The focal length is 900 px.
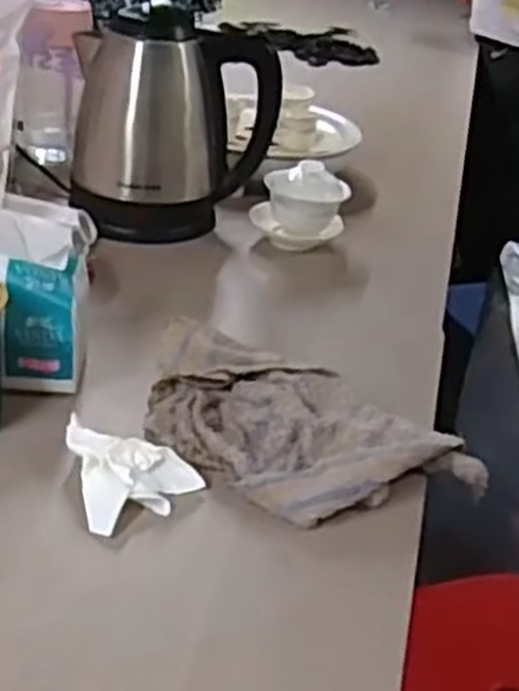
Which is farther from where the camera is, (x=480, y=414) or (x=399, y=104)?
(x=399, y=104)

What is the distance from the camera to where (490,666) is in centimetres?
83.9

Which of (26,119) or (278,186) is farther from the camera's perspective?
(26,119)

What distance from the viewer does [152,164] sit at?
0.922 metres

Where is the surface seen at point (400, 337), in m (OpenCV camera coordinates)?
(0.128, -0.008, 0.825)

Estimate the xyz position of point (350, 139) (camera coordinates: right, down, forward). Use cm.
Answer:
(11.7, -26.5, 116.4)

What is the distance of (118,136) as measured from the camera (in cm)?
91.2

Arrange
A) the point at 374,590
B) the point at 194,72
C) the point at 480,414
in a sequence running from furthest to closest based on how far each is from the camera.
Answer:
the point at 480,414 → the point at 194,72 → the point at 374,590

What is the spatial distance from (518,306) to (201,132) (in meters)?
0.534

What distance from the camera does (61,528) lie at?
0.554m

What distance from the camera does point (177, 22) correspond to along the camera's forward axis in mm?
877

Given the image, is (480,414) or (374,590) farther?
(480,414)

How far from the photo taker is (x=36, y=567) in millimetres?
522

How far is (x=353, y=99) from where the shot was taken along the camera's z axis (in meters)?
1.560

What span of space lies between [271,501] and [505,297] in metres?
0.775

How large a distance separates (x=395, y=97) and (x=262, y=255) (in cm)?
75.8

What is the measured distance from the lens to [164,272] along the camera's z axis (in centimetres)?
87.8

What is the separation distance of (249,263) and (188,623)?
489 mm

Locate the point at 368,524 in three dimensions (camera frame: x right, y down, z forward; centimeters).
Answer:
(7.2, 11.8, 59.7)

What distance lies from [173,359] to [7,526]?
181 millimetres

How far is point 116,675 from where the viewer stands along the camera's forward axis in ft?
1.528

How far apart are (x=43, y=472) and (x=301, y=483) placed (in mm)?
172

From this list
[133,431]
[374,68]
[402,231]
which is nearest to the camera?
[133,431]
